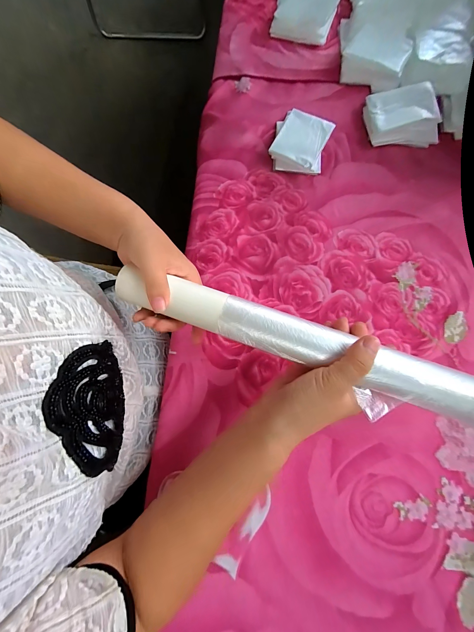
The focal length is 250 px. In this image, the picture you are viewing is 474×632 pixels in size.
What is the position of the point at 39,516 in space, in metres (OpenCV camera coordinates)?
(-0.117, 0.119, 0.148)

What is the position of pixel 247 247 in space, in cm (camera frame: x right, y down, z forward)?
(1.4, -9.3, 33.8)

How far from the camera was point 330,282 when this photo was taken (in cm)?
32.8

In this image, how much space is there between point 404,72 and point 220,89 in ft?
0.853

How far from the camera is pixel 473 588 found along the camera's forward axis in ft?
0.865

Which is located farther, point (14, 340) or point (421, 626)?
point (421, 626)

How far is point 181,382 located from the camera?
1.019ft

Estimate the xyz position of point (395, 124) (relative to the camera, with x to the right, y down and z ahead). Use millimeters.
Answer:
(214, -258, 334)

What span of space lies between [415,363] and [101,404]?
0.847 ft

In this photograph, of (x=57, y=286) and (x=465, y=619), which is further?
(x=465, y=619)

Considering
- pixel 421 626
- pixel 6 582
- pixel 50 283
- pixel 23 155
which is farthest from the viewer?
pixel 421 626

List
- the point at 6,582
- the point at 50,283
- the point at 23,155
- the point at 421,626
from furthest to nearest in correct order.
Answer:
the point at 421,626, the point at 23,155, the point at 50,283, the point at 6,582

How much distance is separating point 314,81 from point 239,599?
2.216 ft

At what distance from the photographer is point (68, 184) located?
0.240 m

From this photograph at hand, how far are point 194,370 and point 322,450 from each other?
0.180 metres

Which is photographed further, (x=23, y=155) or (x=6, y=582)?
(x=23, y=155)

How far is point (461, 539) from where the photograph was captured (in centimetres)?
27.4

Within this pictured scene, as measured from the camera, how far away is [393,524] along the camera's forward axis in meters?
0.277

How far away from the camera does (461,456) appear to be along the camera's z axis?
0.944 ft

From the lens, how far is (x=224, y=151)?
14.60 inches

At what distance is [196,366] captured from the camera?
31.3cm

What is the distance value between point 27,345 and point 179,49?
5.256 ft

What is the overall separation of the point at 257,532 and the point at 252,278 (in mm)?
296
